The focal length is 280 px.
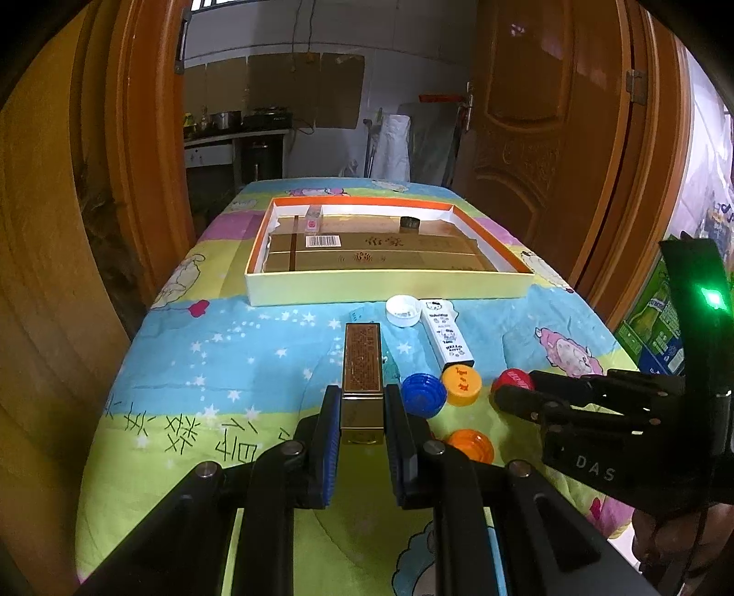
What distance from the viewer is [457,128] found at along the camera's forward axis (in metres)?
1.099

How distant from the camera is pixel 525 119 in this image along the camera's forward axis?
62.2 cm

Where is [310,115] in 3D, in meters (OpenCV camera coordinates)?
(-0.410, -1.573, 1.718)

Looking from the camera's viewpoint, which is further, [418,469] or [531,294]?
[531,294]

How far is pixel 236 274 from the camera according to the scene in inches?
10.73

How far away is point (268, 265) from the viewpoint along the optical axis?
28.6 cm

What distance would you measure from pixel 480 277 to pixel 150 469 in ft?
1.028

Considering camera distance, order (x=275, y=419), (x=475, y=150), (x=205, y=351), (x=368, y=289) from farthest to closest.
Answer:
(x=475, y=150) > (x=368, y=289) > (x=205, y=351) > (x=275, y=419)

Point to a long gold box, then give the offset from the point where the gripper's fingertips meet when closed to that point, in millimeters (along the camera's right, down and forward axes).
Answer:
(361, 367), offset (-1, -14, -7)

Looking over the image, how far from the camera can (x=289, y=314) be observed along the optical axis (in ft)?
0.771

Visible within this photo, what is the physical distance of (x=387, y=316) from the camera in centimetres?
24.0

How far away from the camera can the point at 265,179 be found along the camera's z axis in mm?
1618

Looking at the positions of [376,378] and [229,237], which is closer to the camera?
[376,378]

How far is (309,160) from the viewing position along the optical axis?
193.5 cm

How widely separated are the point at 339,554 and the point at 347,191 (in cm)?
59.3

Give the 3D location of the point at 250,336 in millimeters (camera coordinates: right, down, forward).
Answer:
(-89, 13, 209)

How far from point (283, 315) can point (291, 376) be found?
6.7 cm

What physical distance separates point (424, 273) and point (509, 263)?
15.1cm
